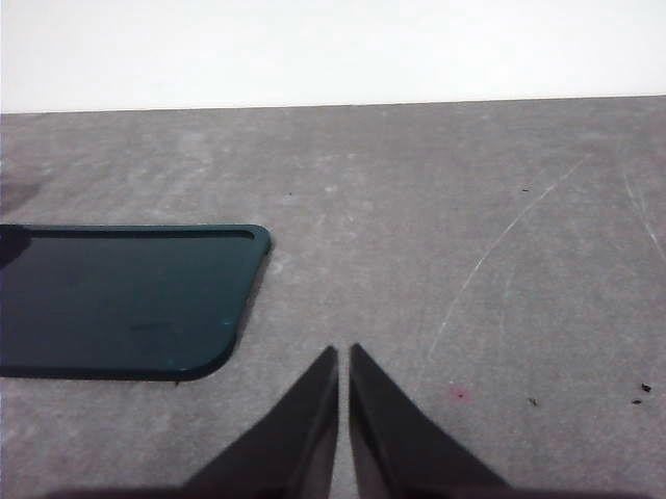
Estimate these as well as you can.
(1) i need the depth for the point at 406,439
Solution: About 7.7 centimetres from the camera.
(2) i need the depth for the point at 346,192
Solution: About 45.5 centimetres from the camera.
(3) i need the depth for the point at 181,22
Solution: About 63.7 centimetres from the camera.
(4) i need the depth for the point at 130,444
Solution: About 23.4 centimetres from the camera.
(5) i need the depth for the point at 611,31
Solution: About 61.0 centimetres from the camera.
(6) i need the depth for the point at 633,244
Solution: About 35.9 centimetres from the camera.
